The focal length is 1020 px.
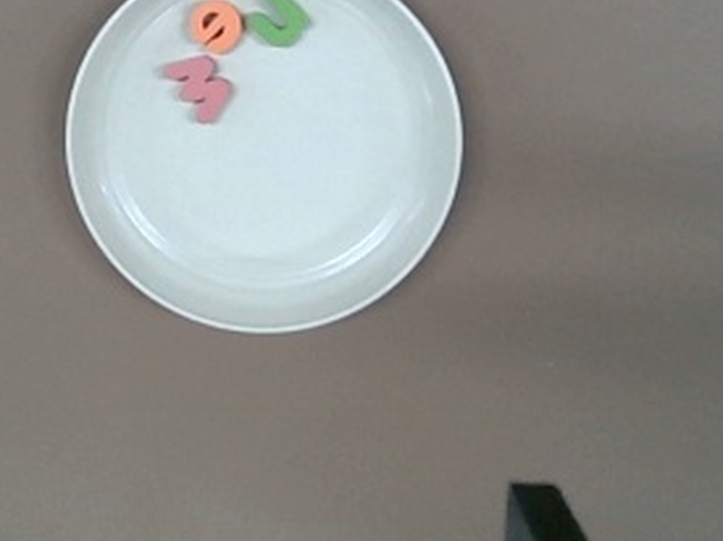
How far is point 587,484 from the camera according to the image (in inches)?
24.00

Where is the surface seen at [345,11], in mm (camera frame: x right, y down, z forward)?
(-8, -129, 498)

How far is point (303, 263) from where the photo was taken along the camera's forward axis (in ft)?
1.804

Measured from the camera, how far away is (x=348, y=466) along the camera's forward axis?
598 millimetres

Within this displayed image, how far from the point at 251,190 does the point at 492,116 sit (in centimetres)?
13.2

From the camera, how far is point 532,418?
1.948 ft

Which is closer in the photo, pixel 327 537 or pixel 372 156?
pixel 372 156

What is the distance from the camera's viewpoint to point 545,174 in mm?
544

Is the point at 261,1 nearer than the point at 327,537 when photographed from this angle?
Yes

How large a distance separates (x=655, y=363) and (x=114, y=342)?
0.299 meters

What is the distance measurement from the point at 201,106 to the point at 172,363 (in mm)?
149

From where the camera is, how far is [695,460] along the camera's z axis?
60.8 centimetres

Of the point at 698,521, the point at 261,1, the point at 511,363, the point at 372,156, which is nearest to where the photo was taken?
the point at 261,1

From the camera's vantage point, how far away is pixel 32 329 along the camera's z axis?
0.559 meters

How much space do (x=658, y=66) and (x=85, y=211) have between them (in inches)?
11.96

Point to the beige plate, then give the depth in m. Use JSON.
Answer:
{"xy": [303, 214], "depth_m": 0.541}

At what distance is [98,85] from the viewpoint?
497 millimetres

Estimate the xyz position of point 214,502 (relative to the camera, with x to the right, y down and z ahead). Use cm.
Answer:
(-8.6, 13.2, 60.2)
